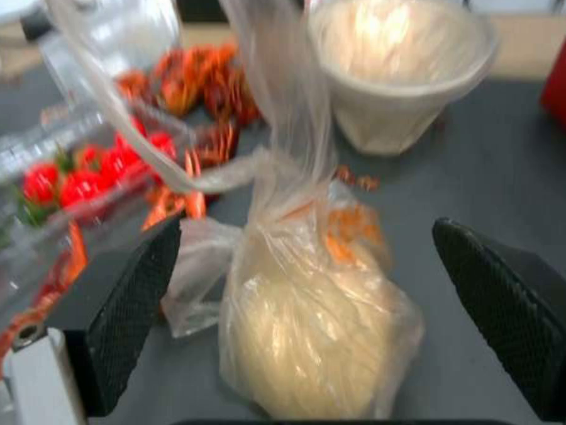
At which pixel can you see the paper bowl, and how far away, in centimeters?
(401, 64), 32.0 centimeters

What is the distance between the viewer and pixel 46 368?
0.063 meters

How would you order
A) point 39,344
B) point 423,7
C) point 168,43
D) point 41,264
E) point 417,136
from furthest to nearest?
point 168,43 > point 423,7 > point 417,136 > point 41,264 > point 39,344

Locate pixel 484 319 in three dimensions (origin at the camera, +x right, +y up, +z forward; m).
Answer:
(0.061, -0.024, 0.093)

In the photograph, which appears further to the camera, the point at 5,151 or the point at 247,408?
the point at 5,151

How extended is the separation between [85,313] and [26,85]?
494mm

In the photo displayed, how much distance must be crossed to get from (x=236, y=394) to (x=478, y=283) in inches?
4.27

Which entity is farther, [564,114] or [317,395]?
[564,114]

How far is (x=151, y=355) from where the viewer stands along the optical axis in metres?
0.159

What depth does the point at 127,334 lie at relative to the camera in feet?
0.279

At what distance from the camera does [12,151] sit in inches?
11.74

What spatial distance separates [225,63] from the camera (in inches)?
13.16

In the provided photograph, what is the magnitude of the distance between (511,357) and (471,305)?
1.8cm

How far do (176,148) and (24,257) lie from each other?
11.2cm

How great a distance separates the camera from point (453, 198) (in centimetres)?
22.3

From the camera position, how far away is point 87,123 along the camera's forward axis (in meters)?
0.320

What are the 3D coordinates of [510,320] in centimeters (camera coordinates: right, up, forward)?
(6.1, -2.2, 8.2)

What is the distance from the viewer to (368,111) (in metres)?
0.223
